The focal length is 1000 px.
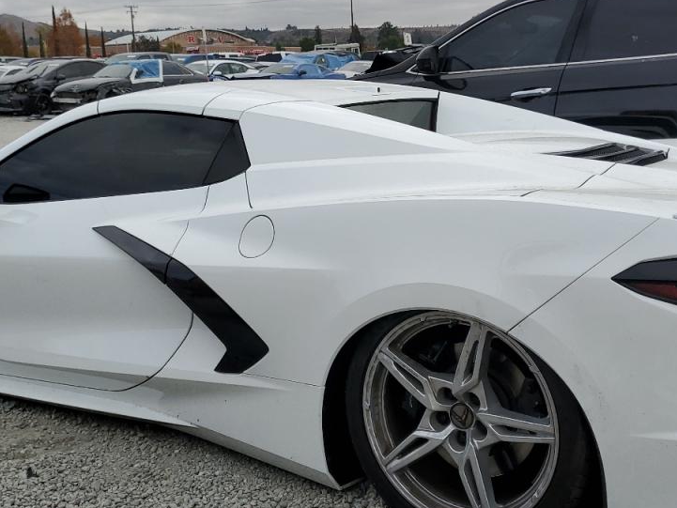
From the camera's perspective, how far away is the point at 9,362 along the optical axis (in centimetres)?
400

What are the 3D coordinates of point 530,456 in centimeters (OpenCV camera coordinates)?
(56, 59, 291)

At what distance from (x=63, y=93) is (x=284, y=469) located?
67.0 feet

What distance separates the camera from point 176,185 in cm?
352

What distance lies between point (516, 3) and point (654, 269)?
15.2ft

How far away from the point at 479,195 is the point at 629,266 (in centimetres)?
50

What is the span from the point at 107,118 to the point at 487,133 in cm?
149

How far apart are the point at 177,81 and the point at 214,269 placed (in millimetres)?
19357

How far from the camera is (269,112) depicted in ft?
11.0

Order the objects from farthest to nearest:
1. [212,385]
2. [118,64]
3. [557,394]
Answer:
1. [118,64]
2. [212,385]
3. [557,394]

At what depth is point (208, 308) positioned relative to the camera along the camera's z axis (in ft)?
10.7

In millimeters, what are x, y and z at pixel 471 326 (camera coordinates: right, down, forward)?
(365, 198, 2736)

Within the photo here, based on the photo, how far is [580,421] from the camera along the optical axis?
8.33 feet

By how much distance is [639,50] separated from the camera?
6209mm

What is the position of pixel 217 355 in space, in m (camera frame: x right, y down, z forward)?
(-0.40, 0.33, 3.30)

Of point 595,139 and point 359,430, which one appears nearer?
point 359,430

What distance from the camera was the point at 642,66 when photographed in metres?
6.13

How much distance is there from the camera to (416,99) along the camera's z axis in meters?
4.13

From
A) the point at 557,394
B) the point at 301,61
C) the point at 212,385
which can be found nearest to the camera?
the point at 557,394

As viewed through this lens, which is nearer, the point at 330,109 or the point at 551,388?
the point at 551,388

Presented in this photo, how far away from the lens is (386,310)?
9.20ft

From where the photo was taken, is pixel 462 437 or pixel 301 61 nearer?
pixel 462 437

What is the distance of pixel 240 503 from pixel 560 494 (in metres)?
1.11
